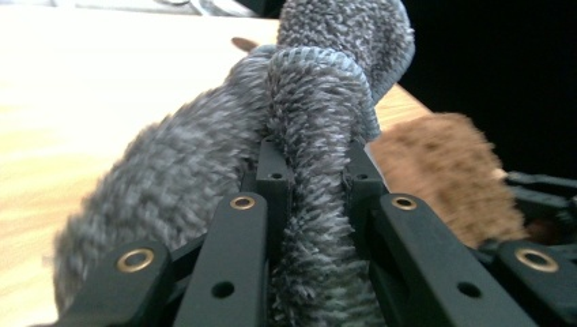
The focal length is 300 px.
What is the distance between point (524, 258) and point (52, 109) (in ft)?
1.040

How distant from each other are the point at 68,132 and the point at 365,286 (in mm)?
261

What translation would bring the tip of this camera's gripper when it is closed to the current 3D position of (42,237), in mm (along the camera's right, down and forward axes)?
(-157, 50, 73)

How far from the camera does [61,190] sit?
0.672 ft

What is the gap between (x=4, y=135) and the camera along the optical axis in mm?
217

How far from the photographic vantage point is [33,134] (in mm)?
226

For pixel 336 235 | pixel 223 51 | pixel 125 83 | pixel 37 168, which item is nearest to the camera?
pixel 336 235

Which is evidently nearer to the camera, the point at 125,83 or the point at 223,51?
the point at 125,83

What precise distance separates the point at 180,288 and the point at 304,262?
32mm

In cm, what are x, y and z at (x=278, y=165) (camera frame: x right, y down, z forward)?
(-0.3, 0.1, 9.1)

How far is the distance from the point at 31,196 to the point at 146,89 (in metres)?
0.149

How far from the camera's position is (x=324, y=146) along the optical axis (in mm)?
92

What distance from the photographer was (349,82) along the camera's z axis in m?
0.099

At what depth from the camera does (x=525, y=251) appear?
0.061 m

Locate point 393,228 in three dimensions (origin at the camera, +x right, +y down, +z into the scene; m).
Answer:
(0.024, 0.015, 0.068)

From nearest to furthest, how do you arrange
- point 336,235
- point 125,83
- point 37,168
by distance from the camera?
1. point 336,235
2. point 37,168
3. point 125,83

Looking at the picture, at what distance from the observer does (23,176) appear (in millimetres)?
202

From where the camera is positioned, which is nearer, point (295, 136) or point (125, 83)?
point (295, 136)

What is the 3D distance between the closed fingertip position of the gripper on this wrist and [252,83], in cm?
3.6

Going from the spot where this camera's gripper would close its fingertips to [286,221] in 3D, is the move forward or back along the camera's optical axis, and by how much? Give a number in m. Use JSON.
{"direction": "back", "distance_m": 0.021}

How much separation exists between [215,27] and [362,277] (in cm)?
46.1

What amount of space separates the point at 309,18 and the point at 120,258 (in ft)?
0.332

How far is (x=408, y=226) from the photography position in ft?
0.221

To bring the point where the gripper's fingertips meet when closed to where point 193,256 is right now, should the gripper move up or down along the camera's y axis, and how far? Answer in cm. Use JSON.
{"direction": "down", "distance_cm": 2.8}

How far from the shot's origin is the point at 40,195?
7.78 inches

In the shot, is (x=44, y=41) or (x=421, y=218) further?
(x=44, y=41)

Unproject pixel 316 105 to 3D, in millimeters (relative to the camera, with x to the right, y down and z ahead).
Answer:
(9, -19, 96)
